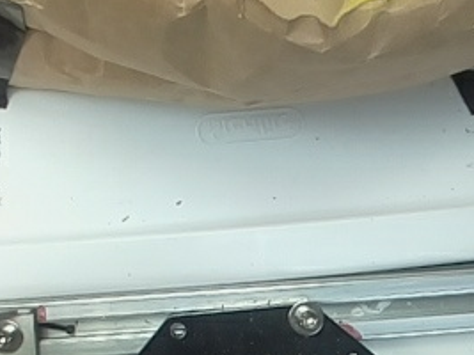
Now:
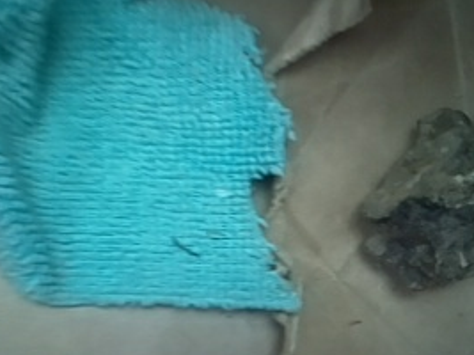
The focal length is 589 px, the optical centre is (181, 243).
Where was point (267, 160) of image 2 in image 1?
out of view
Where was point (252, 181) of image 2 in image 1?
out of view
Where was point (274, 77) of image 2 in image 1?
out of view
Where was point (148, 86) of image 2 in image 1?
out of view
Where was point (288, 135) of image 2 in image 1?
out of view
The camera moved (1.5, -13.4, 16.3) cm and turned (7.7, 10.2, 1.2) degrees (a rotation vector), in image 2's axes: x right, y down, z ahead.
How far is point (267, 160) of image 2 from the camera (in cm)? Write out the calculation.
Same point in image 1: out of view, so can't triangulate
Depth: about 12.6 cm
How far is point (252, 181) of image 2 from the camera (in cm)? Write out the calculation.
Same point in image 1: out of view, so can't triangulate
Depth: about 13.3 cm
